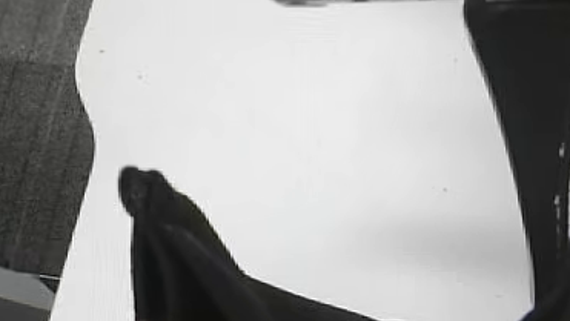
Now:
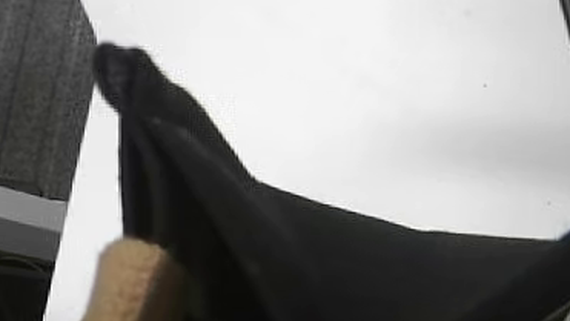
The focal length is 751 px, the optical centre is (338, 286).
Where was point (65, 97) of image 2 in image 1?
[36, 172]
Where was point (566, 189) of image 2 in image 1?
[509, 285]
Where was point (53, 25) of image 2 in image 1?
[28, 103]
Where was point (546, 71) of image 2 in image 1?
[492, 181]
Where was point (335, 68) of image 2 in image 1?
[308, 170]
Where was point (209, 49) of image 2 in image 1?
[195, 148]
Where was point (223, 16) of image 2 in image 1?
[209, 120]
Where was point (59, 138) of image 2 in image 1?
[27, 211]
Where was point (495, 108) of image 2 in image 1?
[448, 211]
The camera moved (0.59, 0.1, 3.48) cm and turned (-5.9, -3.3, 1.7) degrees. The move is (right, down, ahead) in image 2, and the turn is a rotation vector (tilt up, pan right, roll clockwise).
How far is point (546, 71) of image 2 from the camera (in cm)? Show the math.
Match in image 1: (492, 181)
Lens distortion: small
With the camera's turn undone = (492, 181) rotated by (5.9, 3.3, -1.7) degrees = (537, 93)
Shift in y = 93 - 71 = 22 px
Pixels from centre = 93 - 286 = -193 px
Depth = (focal length * move down - pixels from centre * move ahead) / shift = (751 * 0.1 - (-193) * 3.48) / 22 = (75.1 - (-671.64)) / 22 = 746.74 / 22 = 33.9 cm
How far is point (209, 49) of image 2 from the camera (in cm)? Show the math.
Match in image 1: (195, 148)
Lens distortion: small
With the camera's turn undone = (195, 148) rotated by (5.9, 3.3, -1.7) degrees = (231, 72)
Shift in y = 72 - 49 = 23 px
Pixels from centre = 72 - 286 = -214 px
Depth = (focal length * move down - pixels from centre * move ahead) / shift = (751 * 0.1 - (-214) * 3.48) / 23 = (75.1 - (-744.72)) / 23 = 819.82 / 23 = 35.6 cm
